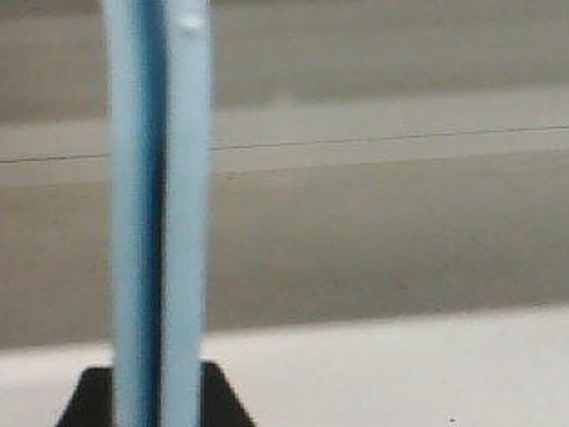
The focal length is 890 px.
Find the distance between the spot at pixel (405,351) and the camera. The camera is 48.0 cm from the spot at pixel (405,351).
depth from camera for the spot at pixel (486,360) Estimated at 47.6 cm.
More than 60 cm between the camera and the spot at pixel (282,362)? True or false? false
